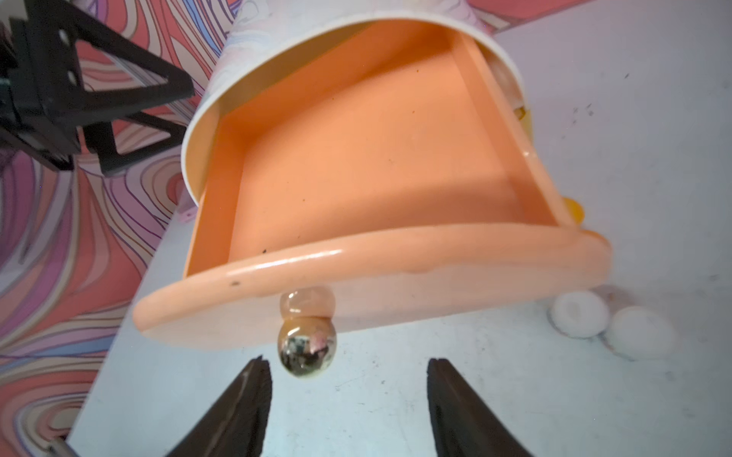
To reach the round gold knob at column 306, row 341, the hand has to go left.
